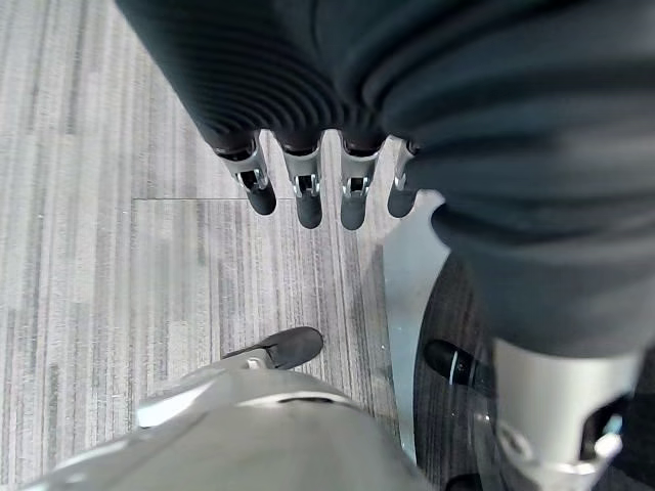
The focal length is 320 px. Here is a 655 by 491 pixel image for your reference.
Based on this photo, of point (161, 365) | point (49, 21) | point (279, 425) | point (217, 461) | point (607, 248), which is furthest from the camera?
point (49, 21)

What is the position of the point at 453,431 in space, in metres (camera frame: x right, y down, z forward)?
(0.143, 0.203, 0.390)

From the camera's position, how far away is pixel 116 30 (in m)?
0.623

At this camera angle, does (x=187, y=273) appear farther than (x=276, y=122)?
Yes

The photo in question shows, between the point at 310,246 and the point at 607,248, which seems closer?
the point at 607,248

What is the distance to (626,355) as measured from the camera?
6.3 cm

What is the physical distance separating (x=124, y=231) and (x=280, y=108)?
1.931 feet

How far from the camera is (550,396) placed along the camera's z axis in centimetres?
7.4

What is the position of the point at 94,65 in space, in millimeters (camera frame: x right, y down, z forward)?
(-457, -376, 606)

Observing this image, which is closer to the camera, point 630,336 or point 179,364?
point 630,336

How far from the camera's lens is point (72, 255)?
53.8 cm

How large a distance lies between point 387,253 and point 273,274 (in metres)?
0.209

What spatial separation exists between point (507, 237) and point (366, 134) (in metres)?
0.054

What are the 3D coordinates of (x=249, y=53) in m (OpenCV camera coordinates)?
(-0.018, -0.043, 0.066)

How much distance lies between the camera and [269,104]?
0.271 ft

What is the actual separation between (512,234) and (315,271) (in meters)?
0.527

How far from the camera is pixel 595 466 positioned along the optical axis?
0.255 ft

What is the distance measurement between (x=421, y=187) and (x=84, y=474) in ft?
0.633

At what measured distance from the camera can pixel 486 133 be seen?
55 millimetres

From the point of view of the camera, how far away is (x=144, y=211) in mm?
567

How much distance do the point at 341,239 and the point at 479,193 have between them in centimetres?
54.3

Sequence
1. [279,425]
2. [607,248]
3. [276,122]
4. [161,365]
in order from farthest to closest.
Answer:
[161,365], [279,425], [276,122], [607,248]

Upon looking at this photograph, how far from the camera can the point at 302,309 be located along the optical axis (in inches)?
22.31
